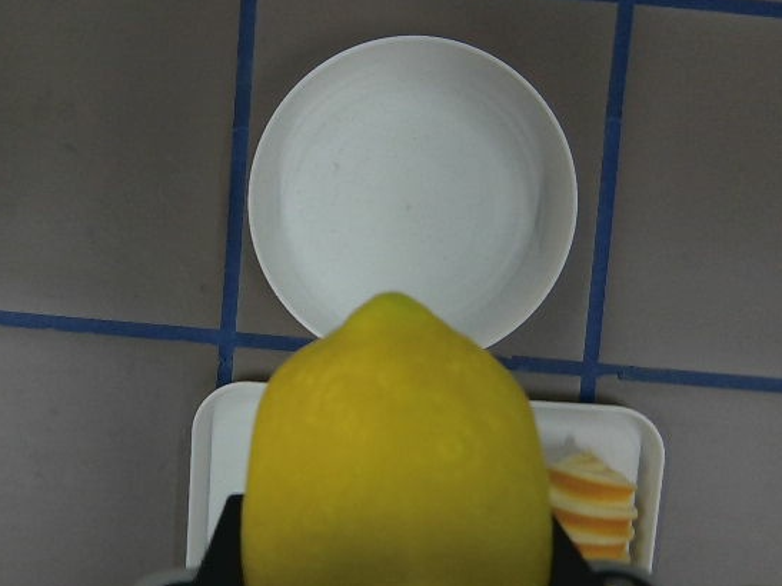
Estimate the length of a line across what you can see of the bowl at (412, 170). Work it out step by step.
Real size: about 19.7 cm
Edge pixels: (249, 178), (574, 198)
Size in the image = sqrt((574 - 249)^2 + (198 - 178)^2) = 326 px
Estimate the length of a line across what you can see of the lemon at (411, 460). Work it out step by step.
Real size: about 5.7 cm
Edge pixels: (250, 460), (543, 460)
Size in the image = 543 - 250 = 293 px
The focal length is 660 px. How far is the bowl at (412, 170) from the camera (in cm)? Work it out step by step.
Distance = focal length * real size / size in the image = 660 * 19.7 / 326 = 39.9 cm
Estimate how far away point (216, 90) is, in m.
0.42
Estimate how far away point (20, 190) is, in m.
0.43
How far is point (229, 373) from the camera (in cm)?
43.8
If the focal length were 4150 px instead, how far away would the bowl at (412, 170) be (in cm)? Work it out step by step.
Distance = focal length * real size / size in the image = 4150 * 19.7 / 326 = 250.8 cm
